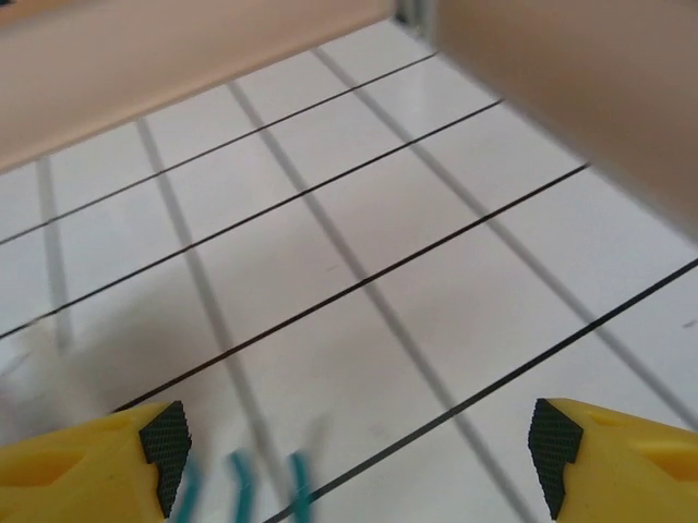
Along the viewing direction, how far away is the surface at (606,95) in millimeters? Just the number. -> 334
Along the viewing direction, how far away is the surface at (59,129) in millimeters? Just the number. -> 433
Along the viewing direction, how far away is the surface at (588,341) in millimeters? Just the number. -> 248
Along the viewing direction, how far away is the surface at (365,170) in millimeters? Just the number. -> 353
Along the viewing direction, how far away is the surface at (259,259) in millimeters? Just the number. -> 314
